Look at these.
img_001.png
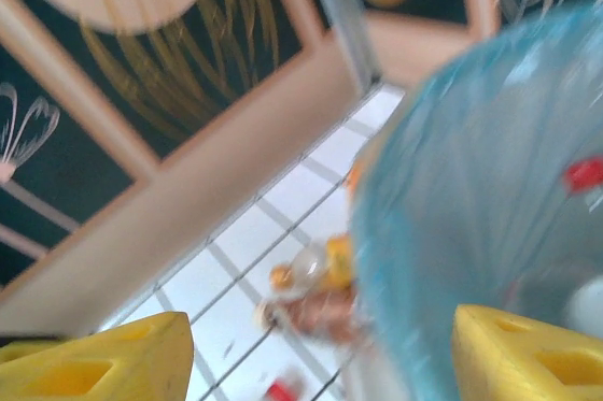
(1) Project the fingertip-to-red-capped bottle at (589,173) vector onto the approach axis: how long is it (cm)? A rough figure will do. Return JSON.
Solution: {"value_cm": 20}
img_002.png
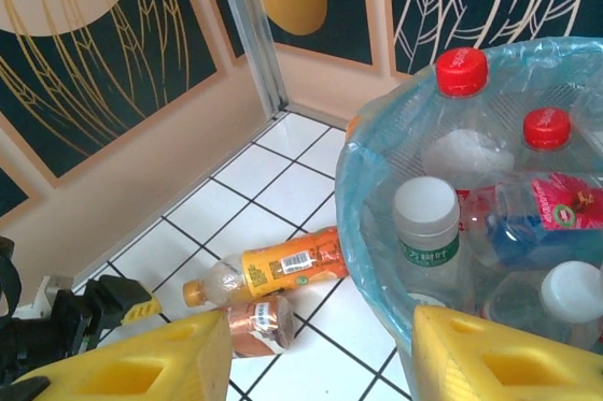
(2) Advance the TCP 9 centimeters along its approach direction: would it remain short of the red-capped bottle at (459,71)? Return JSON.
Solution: {"value": true}
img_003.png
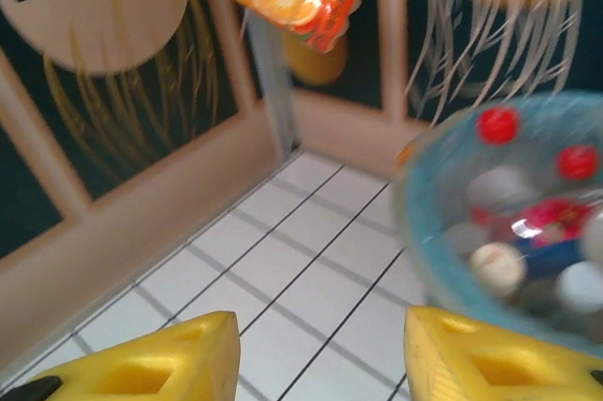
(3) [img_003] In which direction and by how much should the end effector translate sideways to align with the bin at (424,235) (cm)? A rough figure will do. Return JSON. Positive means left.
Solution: {"left_cm": -7}
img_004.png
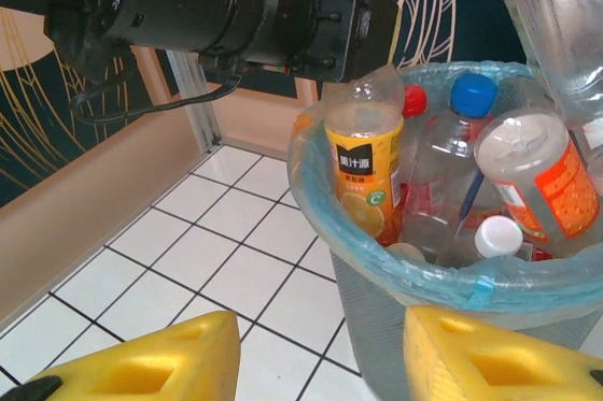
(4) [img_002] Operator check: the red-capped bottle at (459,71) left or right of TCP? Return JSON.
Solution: {"value": "right"}
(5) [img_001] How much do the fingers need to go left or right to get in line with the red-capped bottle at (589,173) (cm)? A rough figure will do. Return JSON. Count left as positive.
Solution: {"left_cm": -20}
